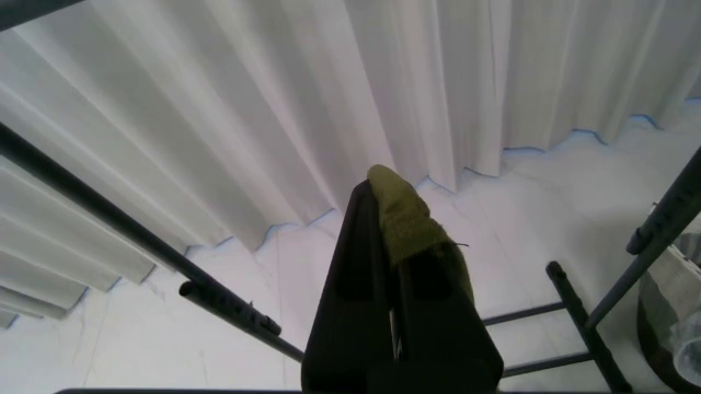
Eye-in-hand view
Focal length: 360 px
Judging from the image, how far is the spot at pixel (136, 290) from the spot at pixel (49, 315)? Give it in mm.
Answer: ~398 millimetres
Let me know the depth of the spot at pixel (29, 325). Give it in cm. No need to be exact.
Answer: ~155 centimetres
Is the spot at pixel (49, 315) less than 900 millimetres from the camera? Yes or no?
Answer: No
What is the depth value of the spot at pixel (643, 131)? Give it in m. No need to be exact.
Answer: ~1.29 metres
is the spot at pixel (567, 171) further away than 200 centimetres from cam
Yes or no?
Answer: No
